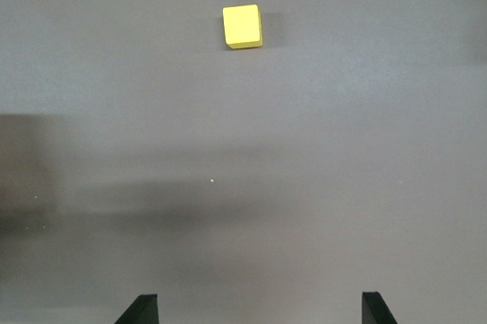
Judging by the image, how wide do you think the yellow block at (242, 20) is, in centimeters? 5.1 centimeters.
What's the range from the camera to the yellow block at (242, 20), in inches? 19.1 inches.
